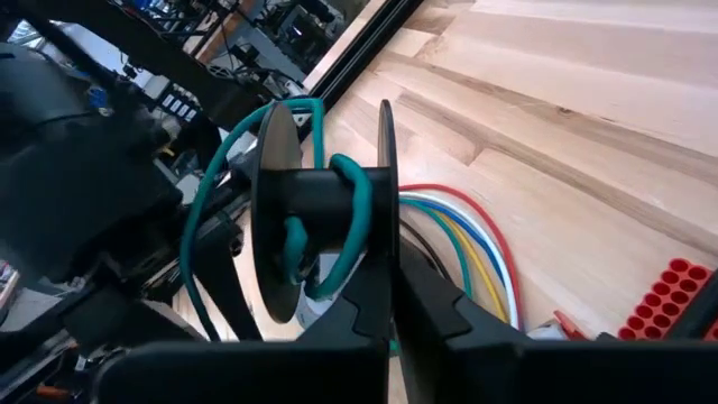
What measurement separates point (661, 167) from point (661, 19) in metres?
0.144

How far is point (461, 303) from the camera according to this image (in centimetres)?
6.9

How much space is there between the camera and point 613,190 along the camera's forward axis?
0.254m

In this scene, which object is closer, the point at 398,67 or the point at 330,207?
the point at 330,207

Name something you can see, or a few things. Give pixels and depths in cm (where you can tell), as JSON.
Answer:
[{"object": "small black spool", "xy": [327, 213], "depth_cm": 11.7}, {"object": "thin green cord", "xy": [361, 207]}]

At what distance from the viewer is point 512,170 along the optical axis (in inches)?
12.55

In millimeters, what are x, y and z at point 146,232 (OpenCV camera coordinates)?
(-98, 16, 167)

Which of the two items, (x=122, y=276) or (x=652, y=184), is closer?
(x=122, y=276)

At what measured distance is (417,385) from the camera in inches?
3.07

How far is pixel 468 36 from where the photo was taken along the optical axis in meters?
0.461

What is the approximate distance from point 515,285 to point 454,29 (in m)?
0.367

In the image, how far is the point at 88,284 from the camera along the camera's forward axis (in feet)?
0.514

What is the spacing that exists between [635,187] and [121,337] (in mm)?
311

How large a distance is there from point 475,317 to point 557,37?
39.0 centimetres

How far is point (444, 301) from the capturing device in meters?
0.070

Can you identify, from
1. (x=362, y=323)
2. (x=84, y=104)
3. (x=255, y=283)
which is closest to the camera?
(x=362, y=323)

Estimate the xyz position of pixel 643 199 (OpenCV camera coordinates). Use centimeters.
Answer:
(19.0, 0.0, 23.9)

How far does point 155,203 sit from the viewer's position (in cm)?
16.3
